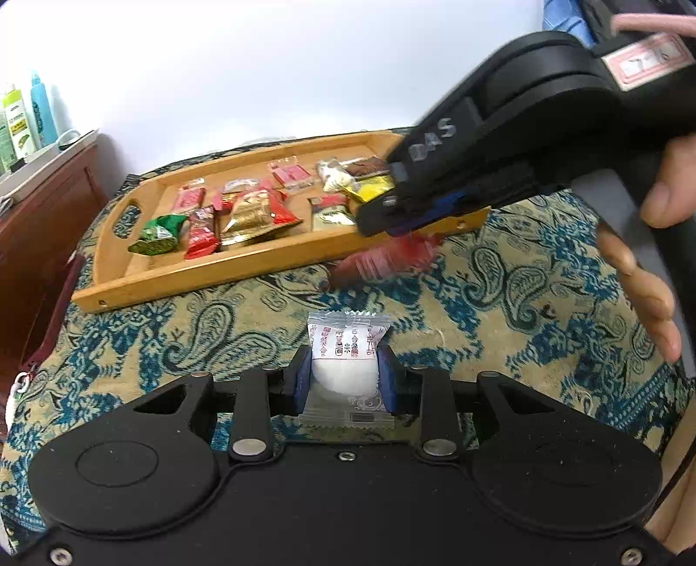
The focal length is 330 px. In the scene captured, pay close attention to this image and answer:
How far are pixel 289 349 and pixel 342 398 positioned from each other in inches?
2.99

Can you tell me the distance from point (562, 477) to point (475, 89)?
95 millimetres

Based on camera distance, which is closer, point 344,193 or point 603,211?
point 603,211

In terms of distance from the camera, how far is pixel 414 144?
9.8 centimetres

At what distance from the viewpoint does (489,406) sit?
0.252ft

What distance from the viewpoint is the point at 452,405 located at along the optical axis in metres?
0.076

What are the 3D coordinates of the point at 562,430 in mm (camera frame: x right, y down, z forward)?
(50, 36, 57)

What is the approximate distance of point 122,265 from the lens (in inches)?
10.33

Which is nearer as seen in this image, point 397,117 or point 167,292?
point 167,292

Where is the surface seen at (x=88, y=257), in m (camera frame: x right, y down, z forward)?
(-0.331, -0.022, 0.319)

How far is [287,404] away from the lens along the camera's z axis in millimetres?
97

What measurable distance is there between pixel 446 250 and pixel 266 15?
551 mm

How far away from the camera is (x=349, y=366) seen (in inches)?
5.43

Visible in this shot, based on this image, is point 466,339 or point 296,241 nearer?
point 466,339

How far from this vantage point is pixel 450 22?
51.9cm

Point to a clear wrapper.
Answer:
(346, 370)

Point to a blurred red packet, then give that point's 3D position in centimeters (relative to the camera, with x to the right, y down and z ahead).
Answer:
(383, 259), at (2.0, -0.8, 18.1)

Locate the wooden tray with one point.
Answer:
[196,279]

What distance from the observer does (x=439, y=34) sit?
0.536 metres

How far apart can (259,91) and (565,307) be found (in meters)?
0.613
